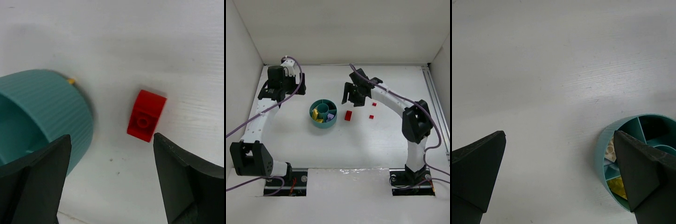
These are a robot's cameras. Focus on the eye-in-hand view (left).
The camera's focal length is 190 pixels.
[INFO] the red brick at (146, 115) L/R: right
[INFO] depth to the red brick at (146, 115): 21 cm
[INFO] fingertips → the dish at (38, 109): 8 cm
